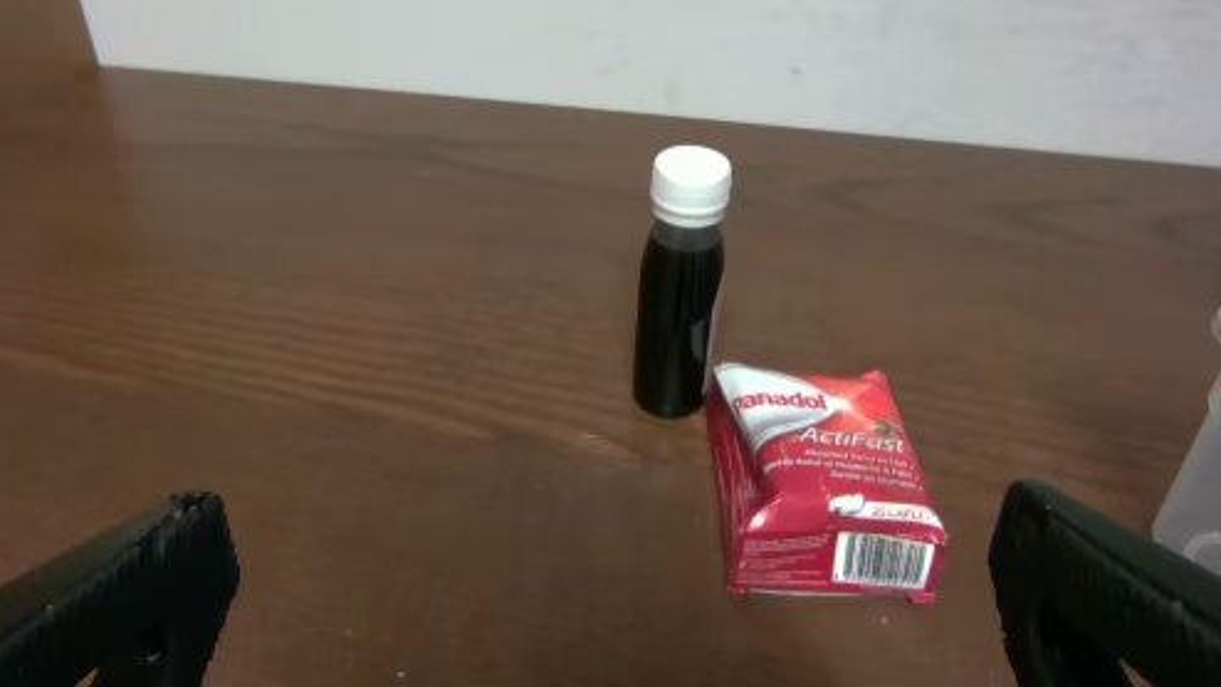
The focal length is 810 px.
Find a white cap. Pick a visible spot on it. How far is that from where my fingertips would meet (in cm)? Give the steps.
Where the fingertips would meet: pixel (586, 529), depth: about 9.5 cm
White cap: pixel (690, 189), depth: about 29.6 cm
Forward = object depth - fingertip depth = 29.6 - 9.5 = 20.1 cm
Right of the fingertips: about 3.6 cm
Down from the fingertips: about -5.4 cm
Straight-line distance = sqrt(forward^2 + right^2 + down^2) = sqrt(20.1^2 + 3.6^2 + (-5.4)^2) = 21.1 cm
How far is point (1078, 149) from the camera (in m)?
0.57
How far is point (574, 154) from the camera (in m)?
0.57
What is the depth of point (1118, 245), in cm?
47.4
